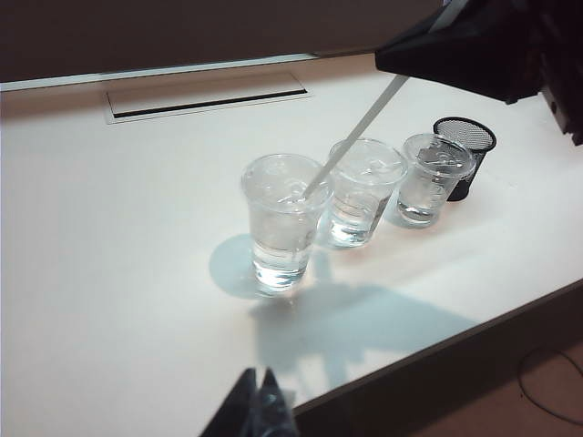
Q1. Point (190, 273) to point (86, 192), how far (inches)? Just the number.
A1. 8.3

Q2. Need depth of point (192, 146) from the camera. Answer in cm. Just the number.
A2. 68.8

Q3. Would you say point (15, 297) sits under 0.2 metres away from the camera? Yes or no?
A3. no

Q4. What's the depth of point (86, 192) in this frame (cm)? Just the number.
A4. 58.5

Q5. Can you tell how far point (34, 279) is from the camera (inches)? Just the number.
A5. 18.7

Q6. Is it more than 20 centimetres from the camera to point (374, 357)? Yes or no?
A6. yes

